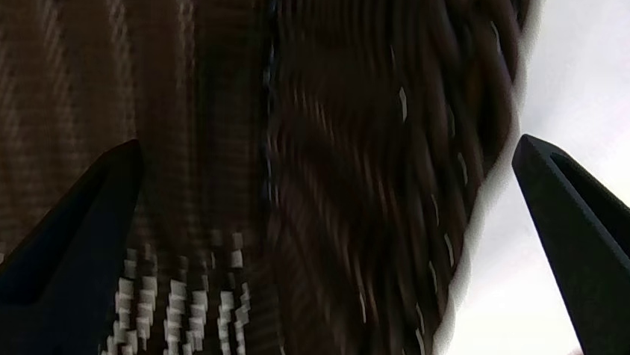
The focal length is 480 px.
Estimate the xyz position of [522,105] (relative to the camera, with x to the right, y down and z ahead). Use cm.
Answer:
(9.5, -3.3, 22.8)

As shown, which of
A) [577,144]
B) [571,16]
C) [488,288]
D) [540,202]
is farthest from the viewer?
[488,288]

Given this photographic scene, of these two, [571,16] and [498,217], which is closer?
[571,16]

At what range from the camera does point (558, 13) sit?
20.9 cm

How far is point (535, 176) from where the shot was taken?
0.118 metres

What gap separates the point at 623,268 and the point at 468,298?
0.658 ft

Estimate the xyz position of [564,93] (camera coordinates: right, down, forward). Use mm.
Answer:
(114, -38, 227)

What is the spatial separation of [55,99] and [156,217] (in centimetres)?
5.2

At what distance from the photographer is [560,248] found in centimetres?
10.7

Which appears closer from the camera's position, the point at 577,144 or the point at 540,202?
the point at 540,202

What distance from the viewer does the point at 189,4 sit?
0.473 ft

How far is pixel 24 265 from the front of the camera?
0.081 m

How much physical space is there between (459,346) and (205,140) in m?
0.207

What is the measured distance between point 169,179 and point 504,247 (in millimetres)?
182

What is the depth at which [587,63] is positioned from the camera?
0.222 metres

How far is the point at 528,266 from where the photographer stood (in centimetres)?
26.9

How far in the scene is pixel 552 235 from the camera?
4.33 inches

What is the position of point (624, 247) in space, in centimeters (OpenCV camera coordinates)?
(5.8, 1.3, 9.5)

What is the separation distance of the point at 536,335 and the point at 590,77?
0.499ft

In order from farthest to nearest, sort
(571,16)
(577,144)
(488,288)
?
(488,288), (577,144), (571,16)

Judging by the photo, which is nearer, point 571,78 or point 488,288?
point 571,78

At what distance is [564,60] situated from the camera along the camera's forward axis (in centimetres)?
21.9

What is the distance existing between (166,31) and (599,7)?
0.592 feet
